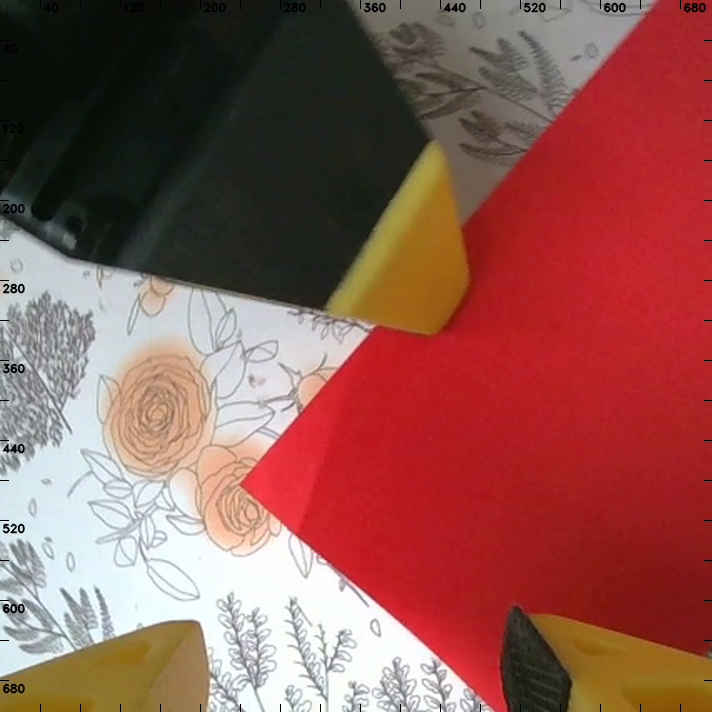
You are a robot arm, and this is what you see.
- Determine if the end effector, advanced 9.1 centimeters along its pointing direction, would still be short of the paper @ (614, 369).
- no
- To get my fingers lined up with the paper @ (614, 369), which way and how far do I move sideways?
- 5.8 centimeters to the right
